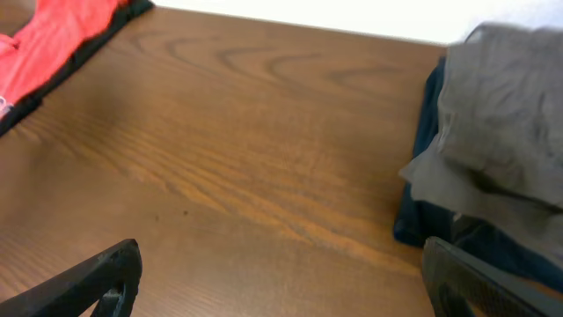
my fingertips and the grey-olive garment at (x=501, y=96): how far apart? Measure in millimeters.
331mm
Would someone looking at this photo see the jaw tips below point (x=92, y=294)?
no
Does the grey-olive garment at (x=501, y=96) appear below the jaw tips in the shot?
no
